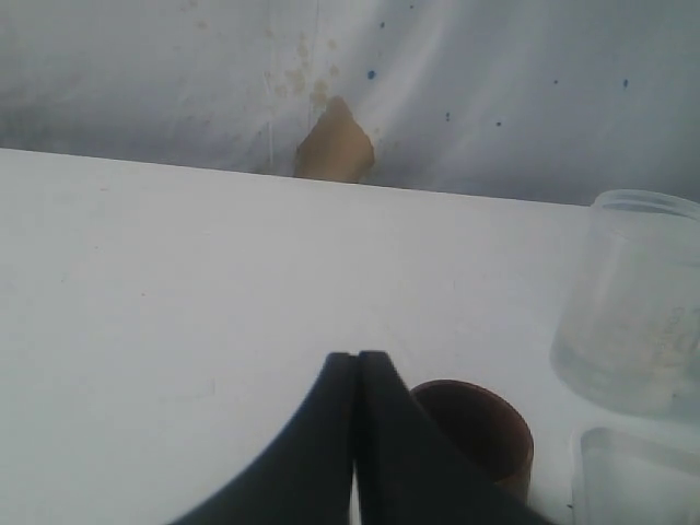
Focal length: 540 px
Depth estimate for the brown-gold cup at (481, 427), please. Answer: 0.284 meters
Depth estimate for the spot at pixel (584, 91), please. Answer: 0.710 meters
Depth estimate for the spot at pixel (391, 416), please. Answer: 0.087 meters
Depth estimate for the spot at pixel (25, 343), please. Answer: 0.389 meters
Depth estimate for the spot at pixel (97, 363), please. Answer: 0.379 meters
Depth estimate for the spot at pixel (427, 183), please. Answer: 0.781 meters
